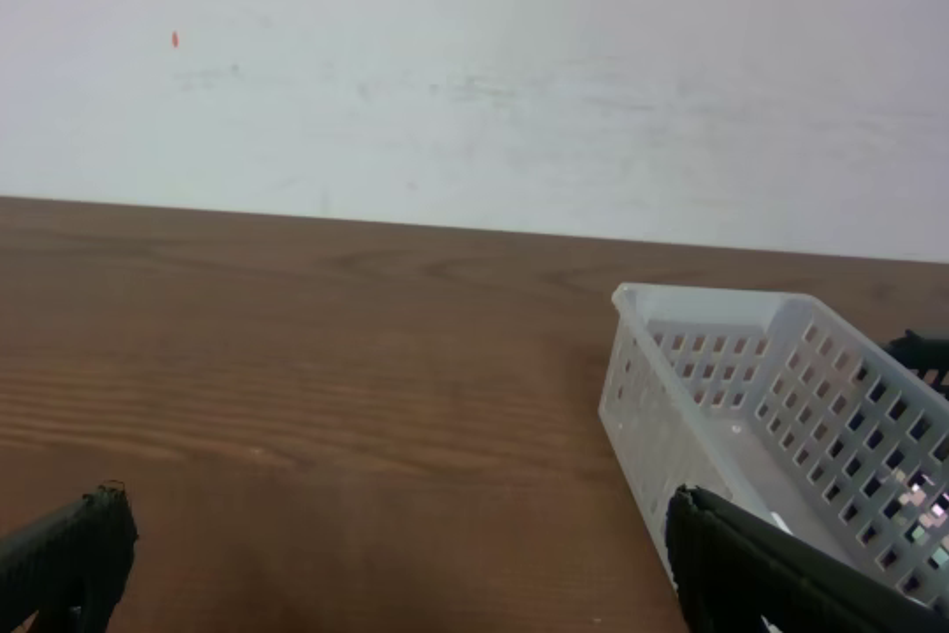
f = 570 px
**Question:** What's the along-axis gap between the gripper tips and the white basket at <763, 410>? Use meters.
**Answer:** roughly 0.229m

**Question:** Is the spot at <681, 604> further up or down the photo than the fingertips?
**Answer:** down

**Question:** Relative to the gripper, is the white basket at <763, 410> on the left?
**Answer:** no

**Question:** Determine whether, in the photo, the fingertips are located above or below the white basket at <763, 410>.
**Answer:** below

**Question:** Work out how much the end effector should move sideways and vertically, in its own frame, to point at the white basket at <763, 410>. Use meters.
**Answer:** right 0.236m, down 0.141m

